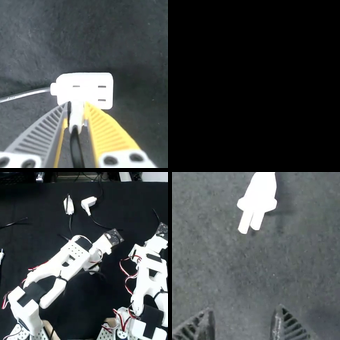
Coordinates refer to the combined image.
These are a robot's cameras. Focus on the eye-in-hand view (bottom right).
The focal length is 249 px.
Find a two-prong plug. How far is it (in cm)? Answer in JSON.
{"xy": [258, 195], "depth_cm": 14.2}
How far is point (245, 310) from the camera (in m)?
0.150
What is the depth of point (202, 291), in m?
0.155
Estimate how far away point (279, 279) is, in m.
0.148
